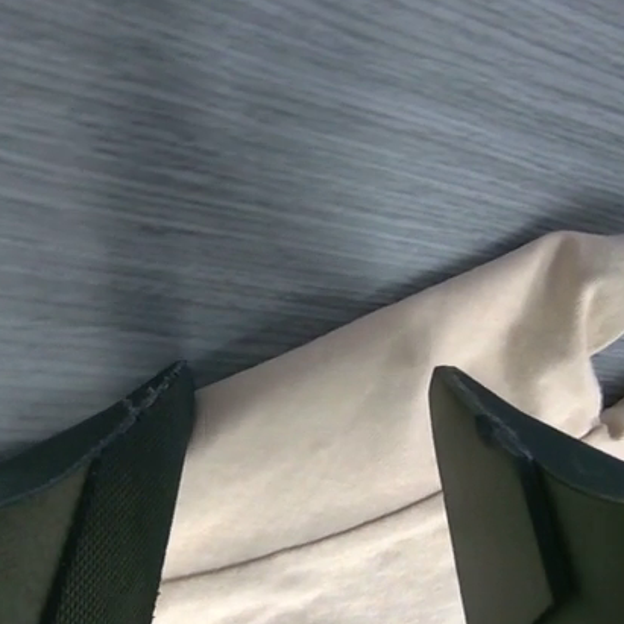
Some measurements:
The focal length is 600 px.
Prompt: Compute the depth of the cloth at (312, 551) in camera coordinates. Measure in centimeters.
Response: Estimated at 18.2 cm.

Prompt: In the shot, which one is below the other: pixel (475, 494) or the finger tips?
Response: Pixel (475, 494) appears below the finger tips in the shot.

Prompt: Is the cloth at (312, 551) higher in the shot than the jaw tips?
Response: No.

